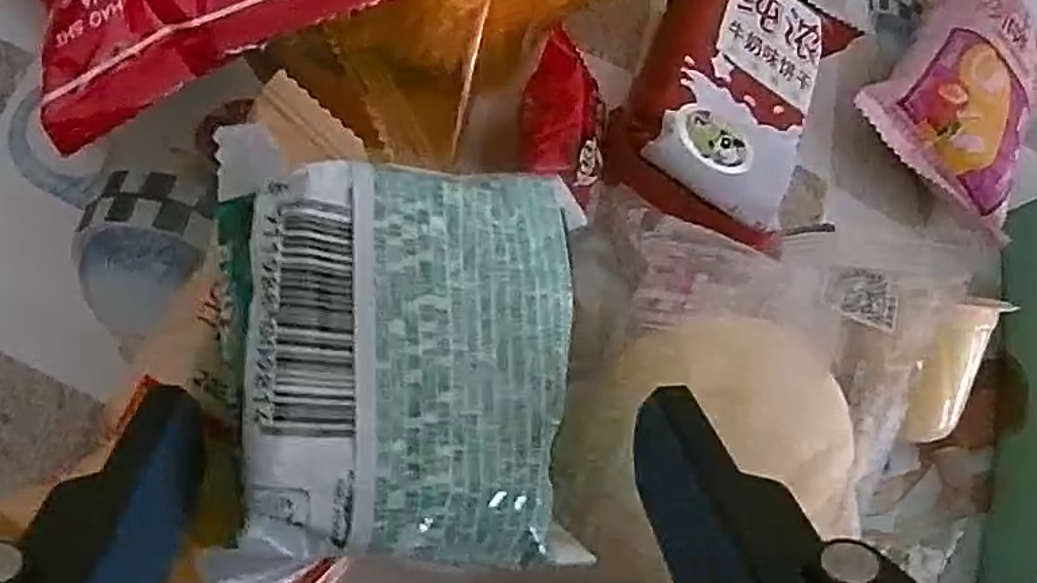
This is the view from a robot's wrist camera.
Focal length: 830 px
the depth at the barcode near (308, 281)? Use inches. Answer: 5 in
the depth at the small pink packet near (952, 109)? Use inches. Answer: 8 in
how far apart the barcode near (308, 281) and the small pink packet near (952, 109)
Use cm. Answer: 19 cm
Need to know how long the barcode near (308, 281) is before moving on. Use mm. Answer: 34 mm
